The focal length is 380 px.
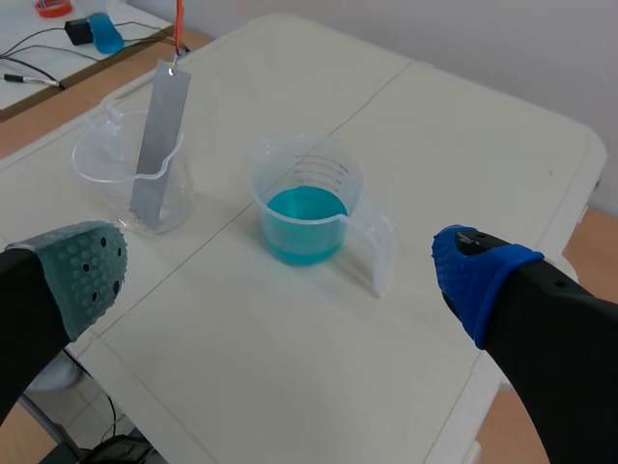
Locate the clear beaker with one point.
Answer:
(126, 164)

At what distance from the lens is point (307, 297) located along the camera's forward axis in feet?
1.095

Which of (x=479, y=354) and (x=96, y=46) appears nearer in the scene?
(x=479, y=354)

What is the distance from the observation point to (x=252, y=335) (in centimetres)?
31.3

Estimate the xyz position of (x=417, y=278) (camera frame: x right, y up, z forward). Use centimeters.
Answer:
(9.3, -4.5, 34.4)

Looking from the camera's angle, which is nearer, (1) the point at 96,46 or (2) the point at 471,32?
(2) the point at 471,32

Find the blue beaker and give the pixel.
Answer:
[304, 198]

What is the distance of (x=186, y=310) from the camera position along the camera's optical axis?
12.83 inches

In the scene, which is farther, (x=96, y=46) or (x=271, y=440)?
(x=96, y=46)

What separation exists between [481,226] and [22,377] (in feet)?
1.238

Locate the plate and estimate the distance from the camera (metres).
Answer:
(156, 145), 0.341 metres

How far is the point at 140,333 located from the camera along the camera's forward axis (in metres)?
0.314

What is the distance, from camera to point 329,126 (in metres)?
0.467

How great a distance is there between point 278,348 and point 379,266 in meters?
0.106

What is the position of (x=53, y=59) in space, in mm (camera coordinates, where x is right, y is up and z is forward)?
(-642, 418, 916)

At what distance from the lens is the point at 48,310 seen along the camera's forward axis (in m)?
0.085

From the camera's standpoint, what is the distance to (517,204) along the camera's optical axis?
39.4 centimetres

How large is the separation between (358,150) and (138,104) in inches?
11.31

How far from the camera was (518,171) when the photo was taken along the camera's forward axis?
0.422 m

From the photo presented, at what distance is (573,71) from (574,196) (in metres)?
0.279
